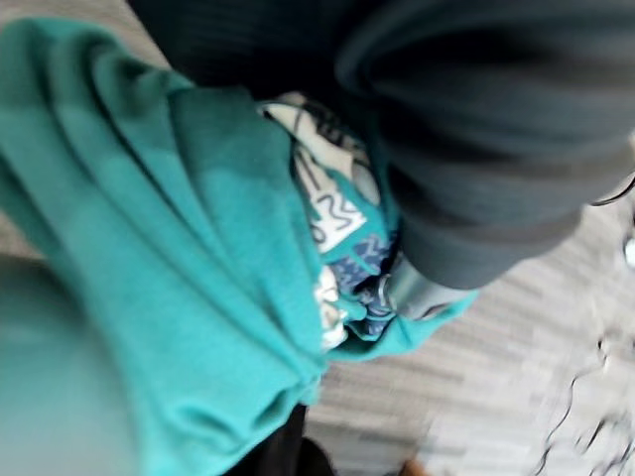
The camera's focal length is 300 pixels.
As seen in the photo, which lies farther from the camera: the surface at (518, 130) or the surface at (68, 451)?
[A] the surface at (518, 130)
[B] the surface at (68, 451)
=> B
At what distance from the camera does the teal cloth @ (199, 278) appear?
[A] 7 cm
[B] 13 cm
[C] 21 cm
=> A
Estimate how far from the lens the surface at (15, 209) is.
[A] 10 cm
[B] 7 cm
=> B
i need the depth for the surface at (332, 36)
[A] 6 cm
[B] 13 cm
=> A
What's the range from the camera to the surface at (362, 78)?
[A] 2 cm
[B] 4 cm
[C] 1 cm
[D] 7 cm
=> D
Say the depth of the surface at (363, 70).
[A] 28 cm
[B] 10 cm
[C] 6 cm
[D] 17 cm
=> C
From the camera, how far is the surface at (69, 282)?
[A] 11 cm
[B] 7 cm
=> B
Tell me how far it is between the surface at (363, 70) and the teal cloth @ (199, 278).
[A] 12 cm
[B] 6 cm
=> B
